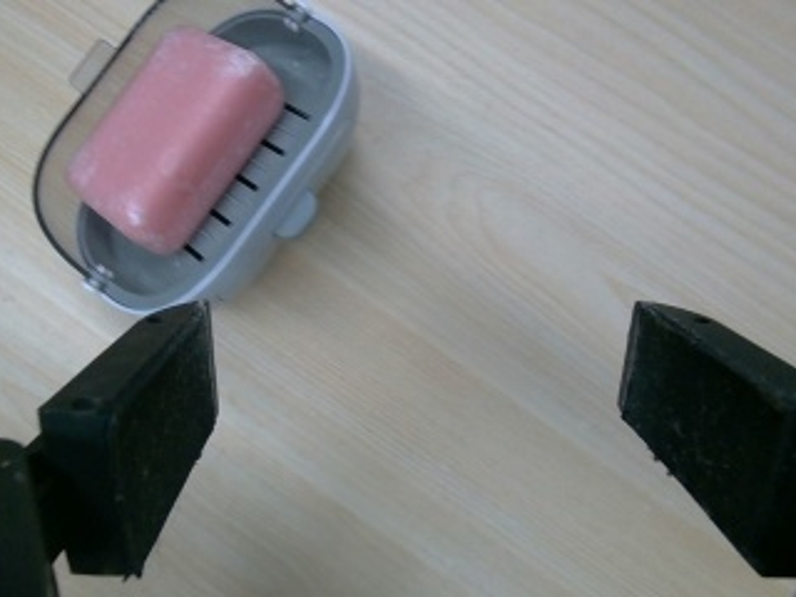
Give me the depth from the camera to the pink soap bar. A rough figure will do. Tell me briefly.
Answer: Close to 7 inches.
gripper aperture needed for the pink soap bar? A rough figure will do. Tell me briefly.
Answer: About 2 inches, judging by the image.
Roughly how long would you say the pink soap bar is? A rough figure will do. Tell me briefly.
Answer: Maybe 3 inches.
